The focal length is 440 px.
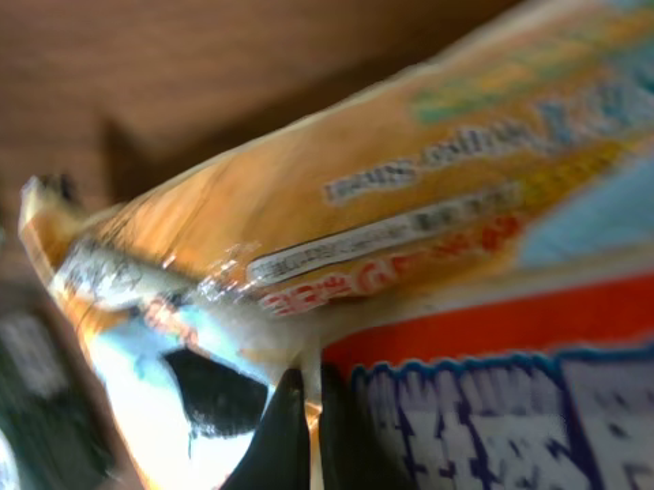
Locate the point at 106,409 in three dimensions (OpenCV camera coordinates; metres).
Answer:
(-0.072, 0.053, 0.139)

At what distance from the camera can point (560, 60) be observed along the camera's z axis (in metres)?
0.085

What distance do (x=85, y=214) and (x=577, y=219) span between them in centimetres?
12.3

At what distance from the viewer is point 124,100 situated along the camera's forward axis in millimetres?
113

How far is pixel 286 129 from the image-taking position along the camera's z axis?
10.2cm

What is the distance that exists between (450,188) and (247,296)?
0.051 m

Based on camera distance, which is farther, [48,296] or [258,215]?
[48,296]

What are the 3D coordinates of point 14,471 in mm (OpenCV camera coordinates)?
(-90, 65, 121)

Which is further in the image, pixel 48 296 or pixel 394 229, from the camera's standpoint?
pixel 48 296

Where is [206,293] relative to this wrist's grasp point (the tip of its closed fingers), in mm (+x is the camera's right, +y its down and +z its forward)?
(-24, -23, 10)

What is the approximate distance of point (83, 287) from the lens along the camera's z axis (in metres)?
0.109

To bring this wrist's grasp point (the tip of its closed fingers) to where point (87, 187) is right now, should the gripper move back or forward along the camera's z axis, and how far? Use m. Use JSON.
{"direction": "forward", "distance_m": 0.028}

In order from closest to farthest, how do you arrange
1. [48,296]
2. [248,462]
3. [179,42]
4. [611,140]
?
[248,462]
[611,140]
[179,42]
[48,296]

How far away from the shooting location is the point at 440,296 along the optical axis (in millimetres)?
93

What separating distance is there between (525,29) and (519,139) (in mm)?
21

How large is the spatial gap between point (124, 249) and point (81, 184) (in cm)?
3.1

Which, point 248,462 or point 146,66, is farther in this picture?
point 146,66

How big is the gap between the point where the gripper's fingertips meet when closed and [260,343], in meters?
0.017

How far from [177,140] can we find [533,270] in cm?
8.7

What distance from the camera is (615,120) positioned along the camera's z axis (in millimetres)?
84

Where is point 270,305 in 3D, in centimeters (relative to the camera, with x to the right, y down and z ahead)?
(-1.3, 1.4, 10.2)

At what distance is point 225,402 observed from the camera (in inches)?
4.09

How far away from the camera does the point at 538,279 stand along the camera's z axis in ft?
0.285

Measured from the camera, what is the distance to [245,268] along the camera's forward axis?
10.2 cm

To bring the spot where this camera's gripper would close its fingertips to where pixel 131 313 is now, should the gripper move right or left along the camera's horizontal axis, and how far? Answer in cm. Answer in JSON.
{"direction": "left", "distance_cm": 4.4}

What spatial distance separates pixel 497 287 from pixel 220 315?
62 millimetres

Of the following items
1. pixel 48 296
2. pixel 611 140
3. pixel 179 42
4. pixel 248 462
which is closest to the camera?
pixel 248 462
